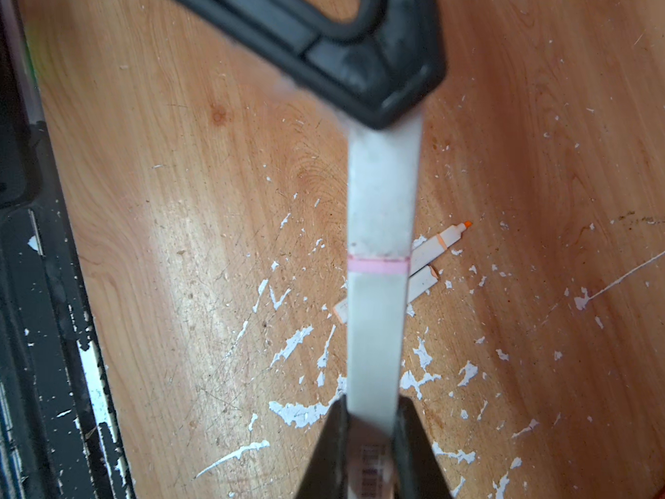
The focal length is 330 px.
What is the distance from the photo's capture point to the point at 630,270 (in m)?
0.241

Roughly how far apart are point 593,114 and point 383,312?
297 mm

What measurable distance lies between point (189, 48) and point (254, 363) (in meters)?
0.227

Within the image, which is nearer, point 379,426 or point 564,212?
point 379,426

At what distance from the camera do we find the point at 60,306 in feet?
0.839

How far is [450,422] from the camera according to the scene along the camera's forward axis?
0.788 ft

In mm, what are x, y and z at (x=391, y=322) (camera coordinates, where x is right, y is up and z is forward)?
(14, -16, 76)

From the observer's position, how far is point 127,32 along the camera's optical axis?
0.261 meters

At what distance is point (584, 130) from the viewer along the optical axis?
0.247 m

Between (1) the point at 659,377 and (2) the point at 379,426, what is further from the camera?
(1) the point at 659,377

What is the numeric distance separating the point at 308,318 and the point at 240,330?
0.159 feet

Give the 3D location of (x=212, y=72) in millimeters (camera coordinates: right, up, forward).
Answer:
(-90, 128, 258)

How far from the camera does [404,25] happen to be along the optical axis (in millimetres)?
45

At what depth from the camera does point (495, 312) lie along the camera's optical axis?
24.3 cm

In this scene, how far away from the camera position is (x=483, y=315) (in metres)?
0.243

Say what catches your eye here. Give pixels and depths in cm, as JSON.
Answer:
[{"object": "white cap", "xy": [383, 182], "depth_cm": 6.1}, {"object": "pink-ringed marker", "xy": [375, 330], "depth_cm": 7.8}]

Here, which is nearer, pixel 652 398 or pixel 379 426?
pixel 379 426

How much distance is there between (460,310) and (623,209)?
6.38 inches
